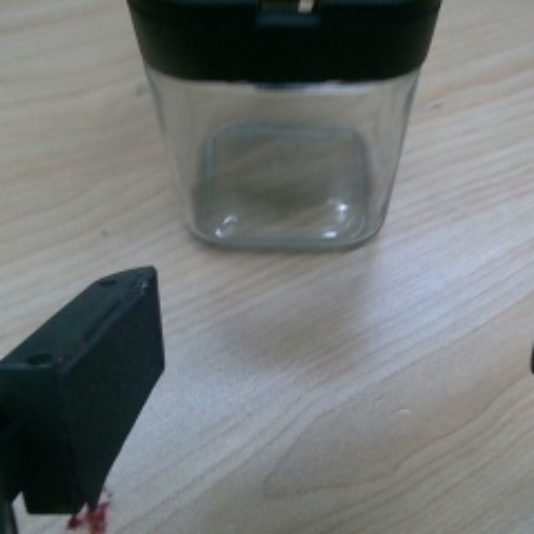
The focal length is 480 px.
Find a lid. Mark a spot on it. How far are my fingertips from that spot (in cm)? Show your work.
Where the fingertips would meet: pixel (344, 299), depth ≈ 11.4 cm
Lid: pixel (277, 41), depth ≈ 10.5 cm
Forward = object depth - fingertip depth = 10.5 - 11.4 = -0.9 cm
Right of the fingertips ≈ -1.5 cm
Down from the fingertips ≈ -5.7 cm
Distance = √(forward² + right² + down²) = √((-0.9)² + (-1.5)² + (-5.7)²) = 6.0 cm
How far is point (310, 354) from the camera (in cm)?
14.7
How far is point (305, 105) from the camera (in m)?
0.121
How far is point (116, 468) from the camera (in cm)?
12.6
